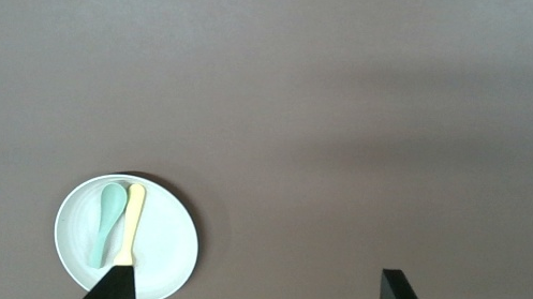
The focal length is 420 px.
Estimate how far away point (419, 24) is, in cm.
52.1
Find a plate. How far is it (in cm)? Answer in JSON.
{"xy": [166, 242], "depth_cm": 59.4}
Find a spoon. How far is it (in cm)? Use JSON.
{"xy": [114, 195], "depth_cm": 56.0}
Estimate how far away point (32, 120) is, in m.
0.559
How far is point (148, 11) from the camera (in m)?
0.522
